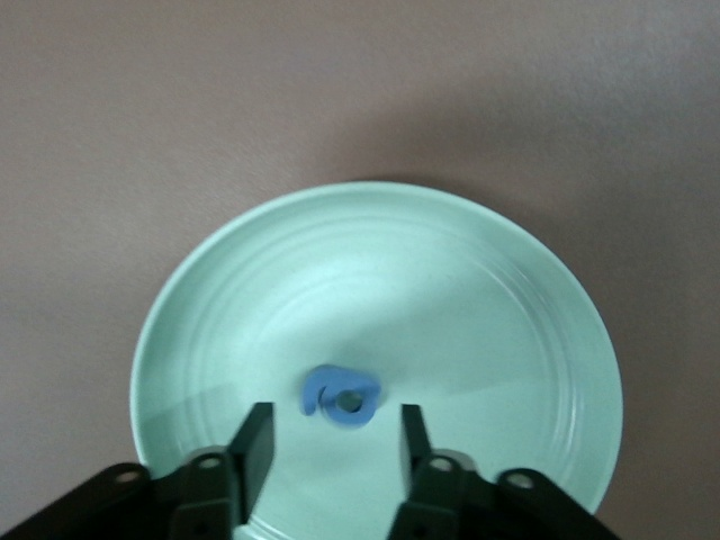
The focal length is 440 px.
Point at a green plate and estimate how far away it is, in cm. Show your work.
Pixel: (403, 284)
Edges: (132, 391), (604, 328)
Size in the image = √((604 - 132)² + (391 - 328)²) = 476 px
Physical size ≈ 18.8 cm
Depth = focal length · physical size / size in the image = 440 · 18.8 / 476 = 17.4 cm
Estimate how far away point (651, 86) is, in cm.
16.9
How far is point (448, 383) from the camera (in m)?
0.194
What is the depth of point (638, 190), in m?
0.178
